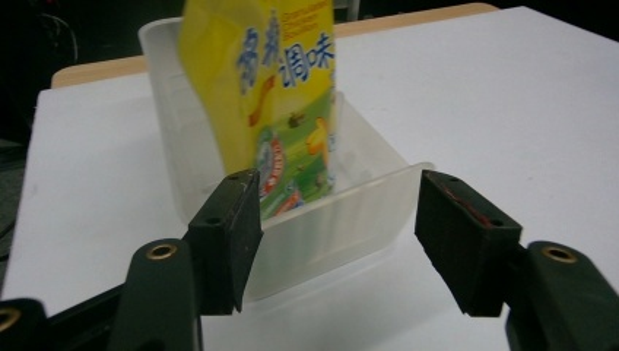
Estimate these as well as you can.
Query: how much further back is point [40, 70] compared to the container at [343, 225]
Result: 104.8 centimeters
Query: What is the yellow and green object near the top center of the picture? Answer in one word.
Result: Bag
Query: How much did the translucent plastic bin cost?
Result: I can't tell its price from the photo.
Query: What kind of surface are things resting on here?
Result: A white tabletop
Query: In terms of depth, which comes first from the camera: the pouch at [285, 94] or point [199, 225]?
Result: Point [199, 225]
